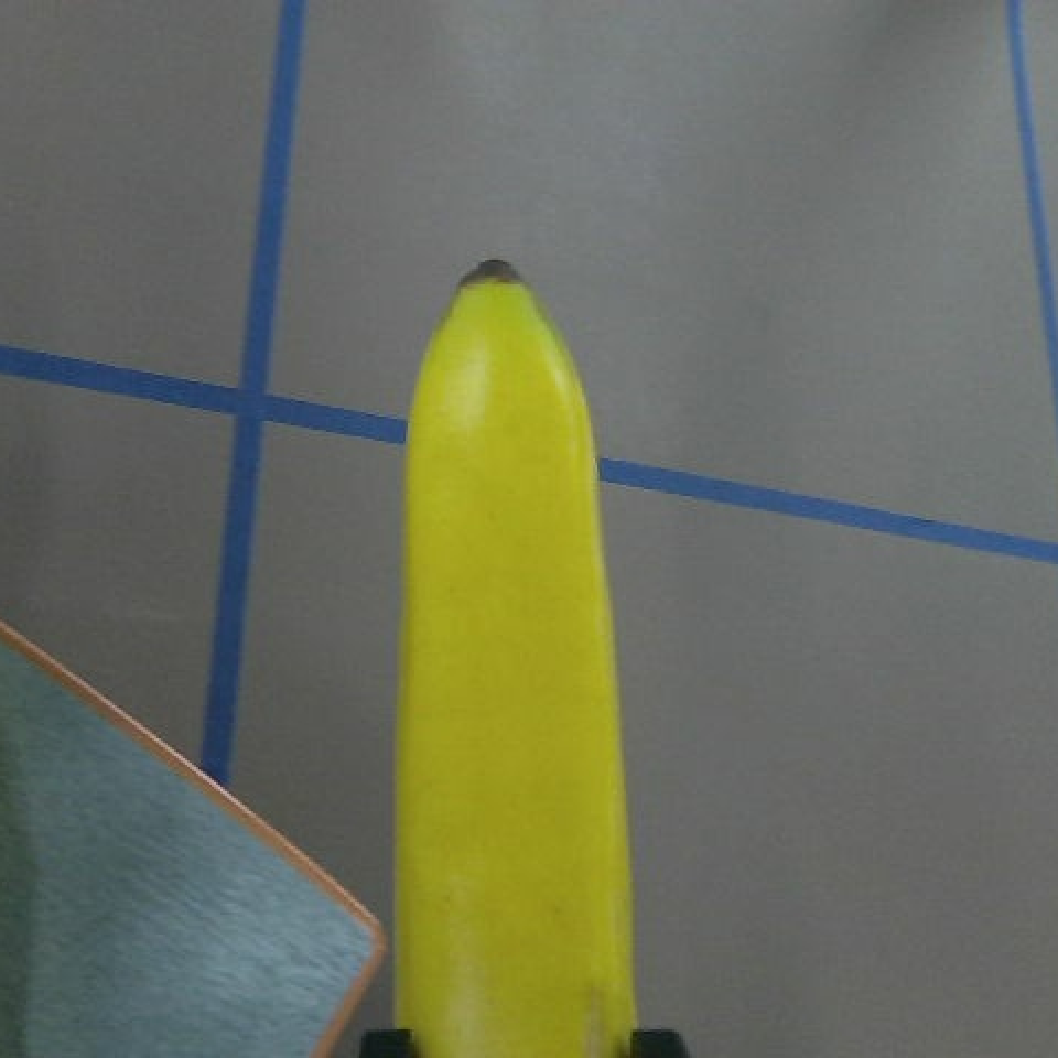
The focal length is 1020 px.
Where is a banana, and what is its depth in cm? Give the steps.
Location: (510, 783)
Edge pixels: (402, 659), (613, 659)
Size in pixels = 613 - 402 = 211 px
Real size ≈ 3.7 cm
Distance = focal length * real size / size in pixels = 1020 * 3.7 / 211 = 17.9 cm
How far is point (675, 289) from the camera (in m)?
0.452
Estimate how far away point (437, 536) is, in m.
0.180
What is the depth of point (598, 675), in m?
0.177
